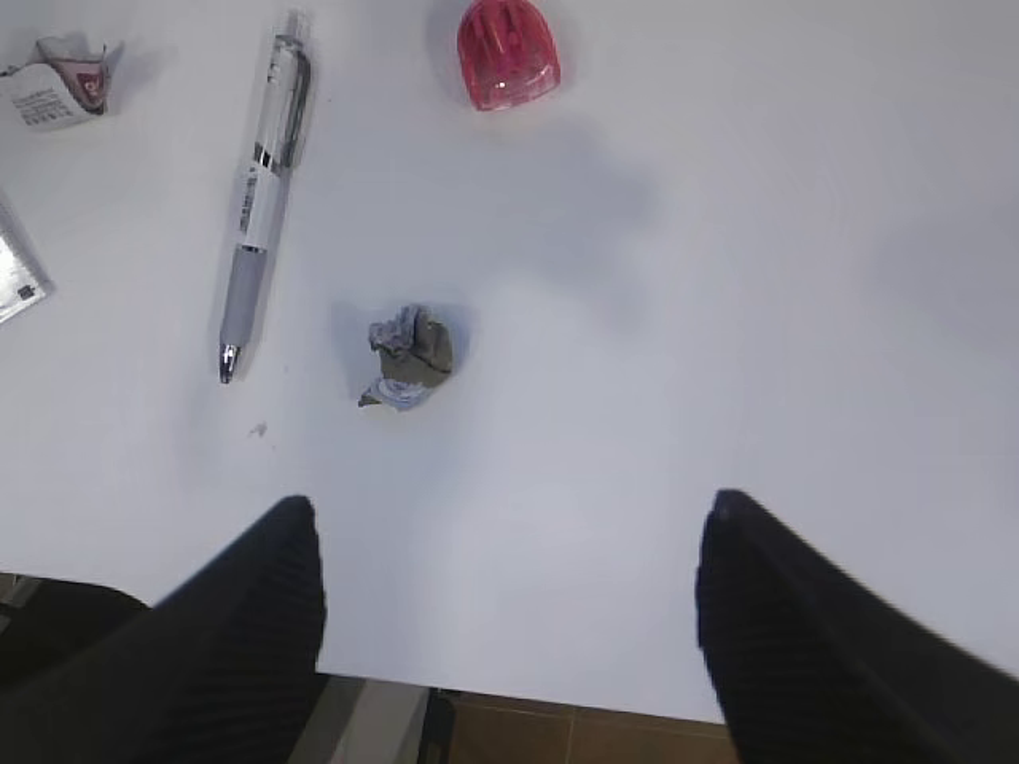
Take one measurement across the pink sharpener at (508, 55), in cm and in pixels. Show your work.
Actual size ≈ 3.9 cm
Opposite edges: (457, 55), (558, 55)
Size in pixels = 558 - 457 = 101 px
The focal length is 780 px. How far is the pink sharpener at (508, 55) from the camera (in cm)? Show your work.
Distance from the camera = focal length · actual size / size in pixels = 780 · 3.9 / 101 = 30.1 cm
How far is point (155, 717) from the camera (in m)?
0.07
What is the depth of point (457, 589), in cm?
32.6
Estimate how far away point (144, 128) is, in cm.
31.9
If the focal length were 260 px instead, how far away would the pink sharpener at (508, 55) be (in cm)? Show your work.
Distance from the camera = focal length · actual size / size in pixels = 260 · 3.9 / 101 = 10.0 cm
